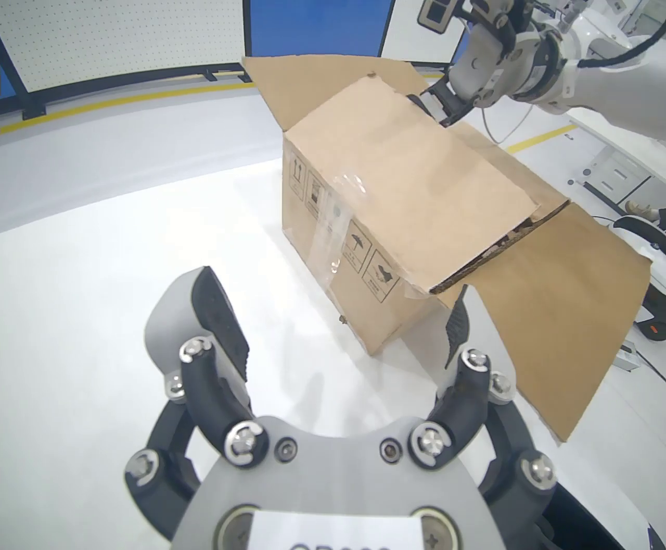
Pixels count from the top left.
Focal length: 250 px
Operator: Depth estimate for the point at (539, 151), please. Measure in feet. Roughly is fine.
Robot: 8
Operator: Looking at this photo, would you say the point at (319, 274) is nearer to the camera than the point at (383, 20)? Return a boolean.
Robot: true
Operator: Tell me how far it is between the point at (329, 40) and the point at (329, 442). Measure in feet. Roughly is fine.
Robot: 10
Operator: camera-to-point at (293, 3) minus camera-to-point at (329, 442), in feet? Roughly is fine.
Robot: 6
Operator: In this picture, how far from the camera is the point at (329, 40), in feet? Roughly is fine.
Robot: 7
